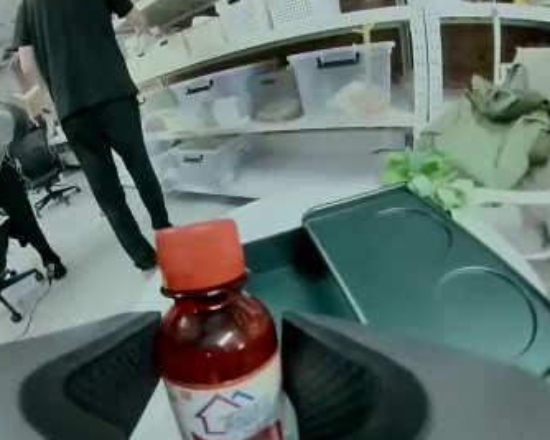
Comparing the small brown bottle at pixel (221, 383) with the surface at (389, 5), the object at greater depth is the surface at (389, 5).
The distance from the camera to the surface at (274, 73) comes out to 100.5 centimeters.
Straight-line distance, the surface at (274, 73) to the small brown bottle at pixel (221, 383): 116.6 centimeters.
The surface at (303, 187) is farther from the camera than the surface at (124, 333) by 142.9 centimeters.
The distance from the camera to the surface at (427, 337) comes out to 16.0 centimeters.
The surface at (247, 20) has a depth from the camera of 95.5 centimeters.
